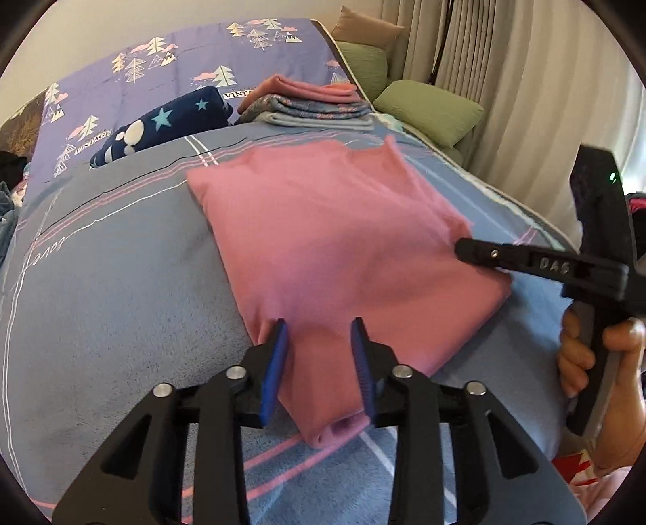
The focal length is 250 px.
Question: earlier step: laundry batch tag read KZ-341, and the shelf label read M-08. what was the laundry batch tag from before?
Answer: it was KZ-341

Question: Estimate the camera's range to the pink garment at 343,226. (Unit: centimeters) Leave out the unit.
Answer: 16.7

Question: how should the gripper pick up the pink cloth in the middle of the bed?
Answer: pinch it gently by an edge and lift slowly so it doesn't bunch up.

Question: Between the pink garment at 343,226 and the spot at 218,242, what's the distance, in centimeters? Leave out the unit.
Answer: 8.5

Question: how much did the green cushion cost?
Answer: i can't tell its price from the photo.

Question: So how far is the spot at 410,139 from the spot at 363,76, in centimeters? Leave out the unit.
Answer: 80.9

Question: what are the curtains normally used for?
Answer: covering a window and blocking light

